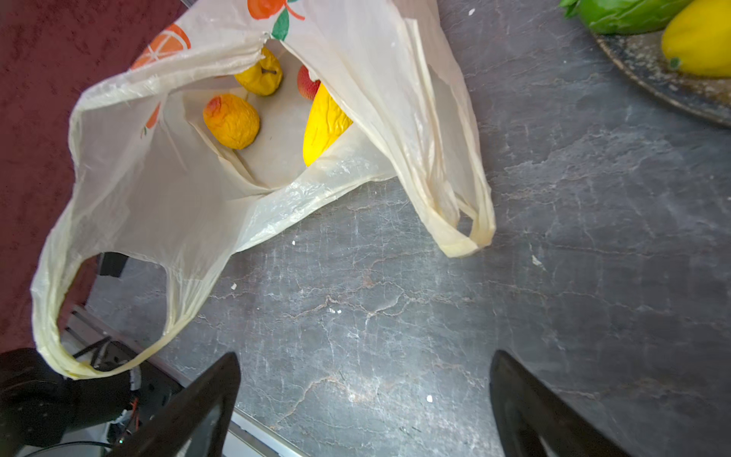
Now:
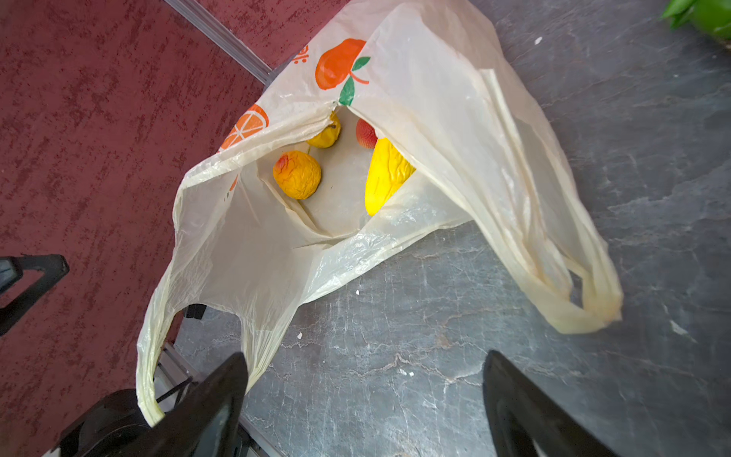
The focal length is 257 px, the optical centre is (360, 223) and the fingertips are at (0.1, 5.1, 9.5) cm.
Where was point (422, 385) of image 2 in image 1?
[348, 320]
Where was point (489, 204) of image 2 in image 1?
[402, 146]
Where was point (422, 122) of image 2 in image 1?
[352, 65]
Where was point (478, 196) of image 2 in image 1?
[394, 139]
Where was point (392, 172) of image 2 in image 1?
[330, 124]
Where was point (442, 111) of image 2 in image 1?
[370, 56]
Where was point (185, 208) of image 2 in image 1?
[86, 138]
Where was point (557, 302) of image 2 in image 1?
[447, 230]
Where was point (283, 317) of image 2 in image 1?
[215, 266]
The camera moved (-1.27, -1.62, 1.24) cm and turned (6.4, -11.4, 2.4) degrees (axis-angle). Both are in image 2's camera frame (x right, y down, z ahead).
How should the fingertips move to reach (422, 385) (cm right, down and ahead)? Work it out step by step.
In image 1: (348, 320)
Lens distortion: small, but non-square pixels can throw off triangulation
Estimated depth ≈ 21.7 cm
Right of the camera ≈ 5.3 cm
Down from the camera ≈ 12.8 cm
Offset = (right, down, depth) - fingertips = (5.3, 12.8, 21.7) - (0.1, 5.1, 9.5) = (5.2, 7.7, 12.2) cm
Would closing now pinch that exact spot? no
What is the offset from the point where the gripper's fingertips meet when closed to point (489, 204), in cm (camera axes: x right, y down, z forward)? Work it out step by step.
In image 1: (402, 146)
Lens distortion: small
With the camera's turn undone = (402, 146) rotated by (-6.4, 11.4, -2.4) degrees = (452, 170)
Parallax in x = 452 - 489 = -37 px
Pixels from centre = 452 - 360 = 92 px
Depth = (focal length * move right - pixels from centre * move ahead) / parallax = (257 * (-1.27) - 92 * 1.24) / (-37) = (-326.39 - 114.08) / (-37) = -440.47 / (-37) = 11.9 cm
Right of the camera = (x - centre x) * depth / focal length = (489 - 360) * 11.9 / 257 = 6.0 cm
Down from the camera = (y - centre y) * depth / focal length = (204 - 223) * 11.9 / 257 = -0.9 cm
Offset = (right, down, depth) - fingertips = (6.0, -0.9, 11.9) - (0.1, 5.1, 9.5) = (5.9, -6.0, 2.4) cm
Would closing now pinch that exact spot? no
